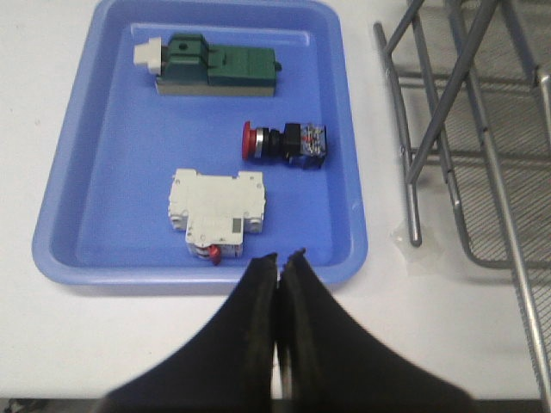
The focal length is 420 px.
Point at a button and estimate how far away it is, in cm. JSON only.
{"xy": [285, 142], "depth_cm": 38.0}
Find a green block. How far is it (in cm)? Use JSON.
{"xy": [219, 64], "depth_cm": 41.1}
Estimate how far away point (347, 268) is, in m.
0.330
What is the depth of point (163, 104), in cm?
41.6
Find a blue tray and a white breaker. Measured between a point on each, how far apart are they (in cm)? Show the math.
Blue tray: at (104, 155), depth ≈ 38.0 cm
White breaker: at (219, 214), depth ≈ 33.4 cm
Gap in the image plane ≈ 12.0 cm
Depth gap = 38.0 - 33.4 = 4.6 cm
Distance = √(gap in the image plane² + depth gap²) = √(12.0² + 4.6²) = 12.9 cm
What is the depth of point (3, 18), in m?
0.458
